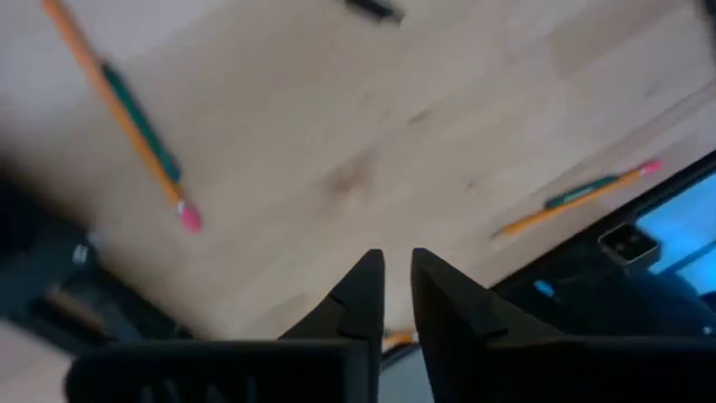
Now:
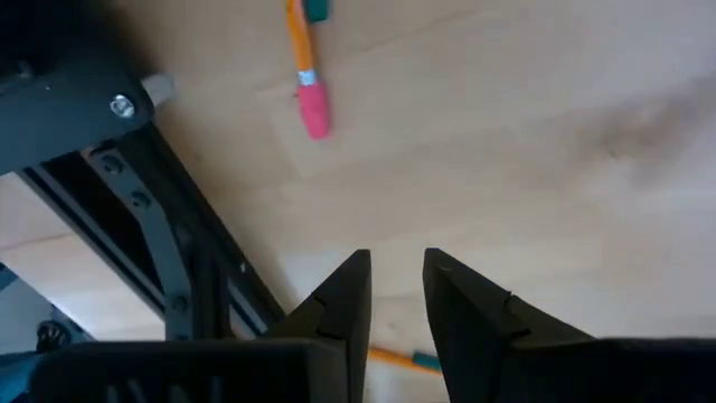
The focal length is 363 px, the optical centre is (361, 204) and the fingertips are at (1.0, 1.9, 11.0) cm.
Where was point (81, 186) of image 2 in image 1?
[51, 315]
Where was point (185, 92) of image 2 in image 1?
[112, 234]
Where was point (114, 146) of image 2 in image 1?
[76, 278]
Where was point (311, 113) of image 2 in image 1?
[189, 221]
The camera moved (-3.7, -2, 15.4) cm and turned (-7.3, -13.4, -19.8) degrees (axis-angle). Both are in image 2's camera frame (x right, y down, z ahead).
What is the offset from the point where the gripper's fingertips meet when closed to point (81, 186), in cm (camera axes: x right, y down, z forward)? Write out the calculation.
In image 1: (51, 315)
Lens distortion: small
With the camera's turn undone = (51, 315) rotated by (7.3, 13.4, 19.8) degrees = (169, 175)
Shift in x = 169 - 81 = 88 px
Pixels from centre = 169 - 361 = -192 px
Depth = (focal length · move right - pixels from centre · move ahead) / shift = (363 · (-3.7) - (-192) · 15.4) / 88 = (-1343.1 - (-2956.8)) / 88 = 1613.7 / 88 = 18.3 cm
Right of the camera ≈ -14.3 cm
Down from the camera ≈ -0.9 cm
From the fingertips = (right, down, depth) - fingertips = (-14.3, -0.9, 18.3) - (1.0, 1.9, 11.0) = (-15.3, -2.8, 7.3) cm
Would closing now pinch that exact spot? no
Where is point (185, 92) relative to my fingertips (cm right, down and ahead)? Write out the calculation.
In image 1: (112, 234)
Lens distortion: small
With the camera's turn undone = (112, 234) rotated by (7.3, 13.4, 19.8) degrees = (229, 124)
Shift in x = 229 - 185 = 44 px
Pixels from centre = 229 - 361 = -132 px
Depth = (focal length · move right - pixels from centre · move ahead) / shift = (363 · (-3.7) - (-132) · 15.4) / 44 = (-1343.1 - (-2032.8)) / 44 = 689.7 / 44 = 15.7 cm
Right of the camera = (x - centre x) · depth / focal length = (185 - 361) · 15.7 / 363 = -7.6 cm
Down from the camera = (y - centre y) · depth / focal length = (92 - 204) · 15.7 / 363 = -4.8 cm
From the fingertips = (right, down, depth) - fingertips = (-7.6, -4.8, 15.7) - (1.0, 1.9, 11.0) = (-8.6, -6.7, 4.7) cm
Would closing now pinch that exact spot? no
